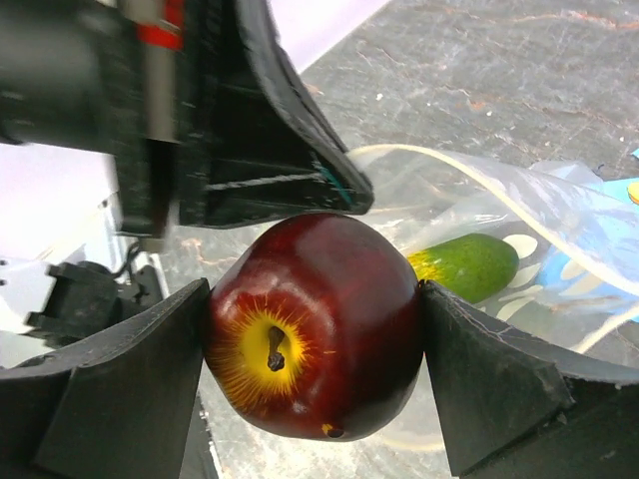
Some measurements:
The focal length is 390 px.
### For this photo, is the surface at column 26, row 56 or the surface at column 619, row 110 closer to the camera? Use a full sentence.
Weighing the surface at column 26, row 56 against the surface at column 619, row 110 for camera distance, the nearer is the surface at column 26, row 56.

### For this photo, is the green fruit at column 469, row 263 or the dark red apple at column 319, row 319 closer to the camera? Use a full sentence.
Weighing the green fruit at column 469, row 263 against the dark red apple at column 319, row 319 for camera distance, the nearer is the dark red apple.

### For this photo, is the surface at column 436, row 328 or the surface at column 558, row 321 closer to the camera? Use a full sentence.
Weighing the surface at column 436, row 328 against the surface at column 558, row 321 for camera distance, the nearer is the surface at column 436, row 328.

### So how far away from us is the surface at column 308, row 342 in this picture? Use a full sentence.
The range from the camera to the surface at column 308, row 342 is 107 mm.

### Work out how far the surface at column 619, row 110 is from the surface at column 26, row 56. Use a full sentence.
The actual distance between the surface at column 619, row 110 and the surface at column 26, row 56 is close to 446 mm.

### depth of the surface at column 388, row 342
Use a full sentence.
The camera is separated from the surface at column 388, row 342 by 112 mm.

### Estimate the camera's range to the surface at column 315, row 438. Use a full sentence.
The image puts the surface at column 315, row 438 at a depth of 111 mm.

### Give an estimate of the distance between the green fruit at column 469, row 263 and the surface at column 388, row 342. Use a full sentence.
distance from the green fruit at column 469, row 263 to the surface at column 388, row 342 is roughly 205 mm

